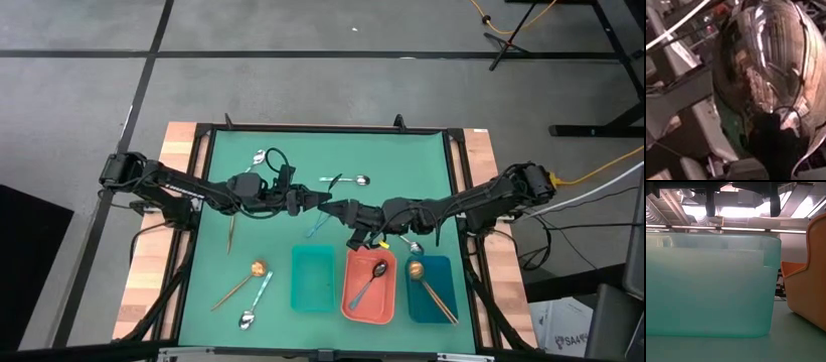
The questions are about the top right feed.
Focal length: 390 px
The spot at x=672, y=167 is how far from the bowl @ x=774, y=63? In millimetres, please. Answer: 873 millimetres
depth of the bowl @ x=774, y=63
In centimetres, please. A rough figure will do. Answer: 11 centimetres
